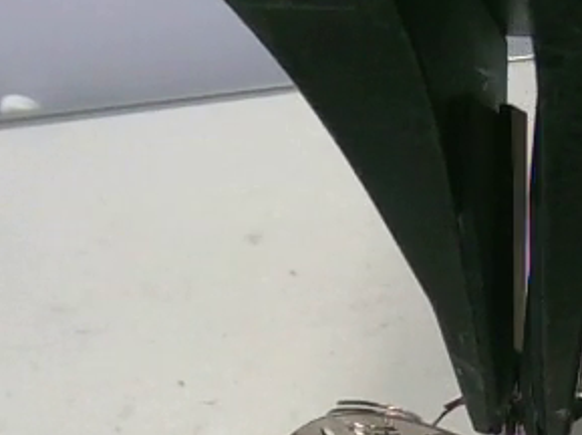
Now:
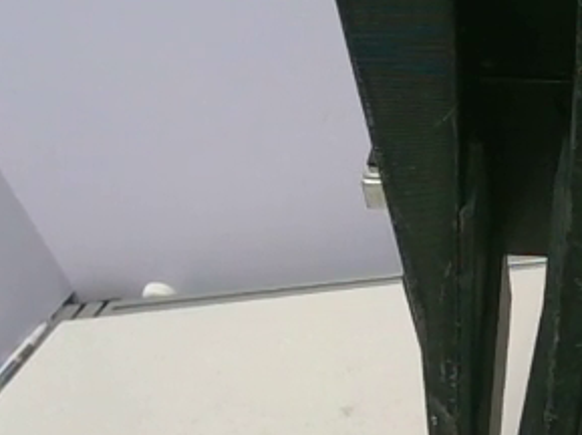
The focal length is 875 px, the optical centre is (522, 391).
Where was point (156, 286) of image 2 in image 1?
[15, 100]
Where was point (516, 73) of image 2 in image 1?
moved
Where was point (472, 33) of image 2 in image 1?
moved
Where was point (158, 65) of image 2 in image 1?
out of view
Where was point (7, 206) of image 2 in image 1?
out of view
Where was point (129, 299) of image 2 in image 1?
out of view
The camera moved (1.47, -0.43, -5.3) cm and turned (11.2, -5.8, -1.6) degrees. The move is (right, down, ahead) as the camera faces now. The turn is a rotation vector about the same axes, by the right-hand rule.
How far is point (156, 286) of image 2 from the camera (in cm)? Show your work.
Match in image 1: (15, 100)
Lens distortion: too large to triangulate
Depth by eye ≈ 97.6 cm
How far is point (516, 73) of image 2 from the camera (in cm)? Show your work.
Match in image 1: it moved, so can't triangulate
Depth by eye ≈ 15.8 cm
